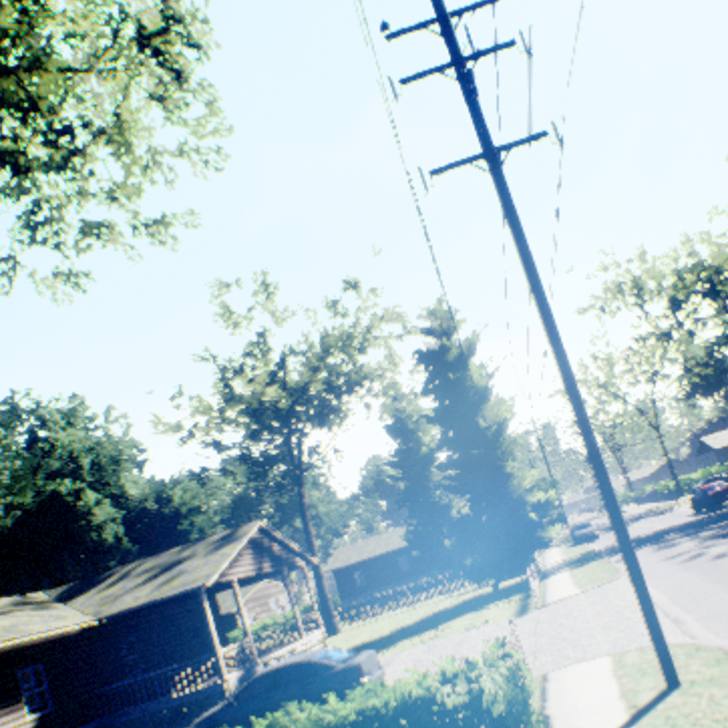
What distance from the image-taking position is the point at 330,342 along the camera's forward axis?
39.2 metres

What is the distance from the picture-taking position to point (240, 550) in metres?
27.2

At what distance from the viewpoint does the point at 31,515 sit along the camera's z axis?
182 ft

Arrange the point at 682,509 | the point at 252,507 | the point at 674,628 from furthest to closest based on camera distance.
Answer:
1. the point at 252,507
2. the point at 682,509
3. the point at 674,628

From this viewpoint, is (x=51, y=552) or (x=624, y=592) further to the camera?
(x=51, y=552)

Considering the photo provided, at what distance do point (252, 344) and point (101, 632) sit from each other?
56.5 feet

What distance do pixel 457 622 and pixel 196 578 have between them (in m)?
10.2

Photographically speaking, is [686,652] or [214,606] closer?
[686,652]

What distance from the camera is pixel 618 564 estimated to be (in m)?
26.3

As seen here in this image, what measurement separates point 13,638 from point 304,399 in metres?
26.9

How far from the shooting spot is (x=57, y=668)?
22807 mm

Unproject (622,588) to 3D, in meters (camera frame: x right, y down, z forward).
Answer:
(8.32, 7.24, 18.95)

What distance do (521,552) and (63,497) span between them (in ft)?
127

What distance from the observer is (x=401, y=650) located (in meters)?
22.3

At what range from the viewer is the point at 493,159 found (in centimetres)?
1076

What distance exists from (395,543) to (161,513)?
22584 mm

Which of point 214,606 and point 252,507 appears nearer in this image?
point 214,606

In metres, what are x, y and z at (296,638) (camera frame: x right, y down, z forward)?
(-3.41, 14.06, 32.04)

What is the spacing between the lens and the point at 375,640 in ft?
93.4

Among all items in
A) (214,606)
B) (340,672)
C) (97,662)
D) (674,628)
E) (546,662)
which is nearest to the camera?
(674,628)

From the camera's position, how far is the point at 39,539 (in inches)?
2143

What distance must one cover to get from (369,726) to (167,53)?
14.4m

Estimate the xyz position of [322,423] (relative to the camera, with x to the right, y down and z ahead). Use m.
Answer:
(-2.77, 4.60, 48.03)
